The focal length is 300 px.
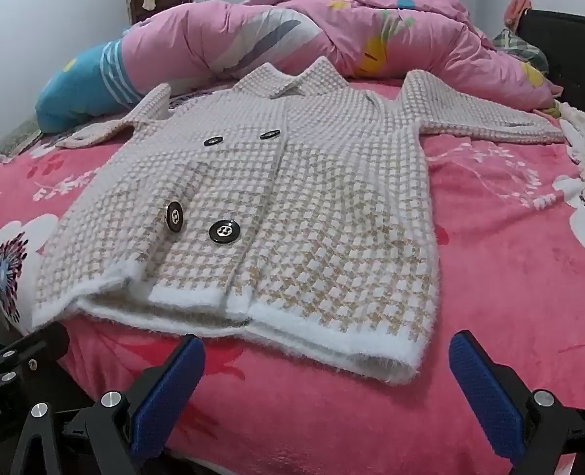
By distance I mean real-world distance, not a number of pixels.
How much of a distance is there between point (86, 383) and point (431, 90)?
0.651 m

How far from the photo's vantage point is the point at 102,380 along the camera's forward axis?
0.205m

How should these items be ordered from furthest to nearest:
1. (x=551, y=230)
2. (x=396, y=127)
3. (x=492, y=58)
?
(x=492, y=58) > (x=396, y=127) > (x=551, y=230)

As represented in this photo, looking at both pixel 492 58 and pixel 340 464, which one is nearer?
pixel 340 464

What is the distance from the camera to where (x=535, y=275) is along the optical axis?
0.669 ft

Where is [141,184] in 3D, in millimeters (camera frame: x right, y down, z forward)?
(-167, -59, 297)

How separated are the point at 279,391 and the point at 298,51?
2.463 ft

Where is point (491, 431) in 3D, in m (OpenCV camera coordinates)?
(0.058, 0.058, 0.061)

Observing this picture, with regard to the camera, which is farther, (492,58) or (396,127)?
(492,58)

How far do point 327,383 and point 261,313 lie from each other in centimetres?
6.2

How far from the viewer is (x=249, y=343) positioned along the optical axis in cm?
19.2

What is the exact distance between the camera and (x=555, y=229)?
9.62 inches

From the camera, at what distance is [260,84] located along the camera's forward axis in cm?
60.5

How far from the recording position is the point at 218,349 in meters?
0.191

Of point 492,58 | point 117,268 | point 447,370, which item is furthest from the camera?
point 492,58

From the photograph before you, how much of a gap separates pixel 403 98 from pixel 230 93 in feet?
1.222

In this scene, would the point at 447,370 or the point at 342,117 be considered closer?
the point at 447,370

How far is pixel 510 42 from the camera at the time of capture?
0.864 m

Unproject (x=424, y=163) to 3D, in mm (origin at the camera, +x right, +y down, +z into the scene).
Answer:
(139, -81, 293)

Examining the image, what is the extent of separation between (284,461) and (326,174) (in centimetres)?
26.2

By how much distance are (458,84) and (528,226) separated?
0.559 meters

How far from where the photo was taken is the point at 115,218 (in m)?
0.269

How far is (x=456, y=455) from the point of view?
122 mm
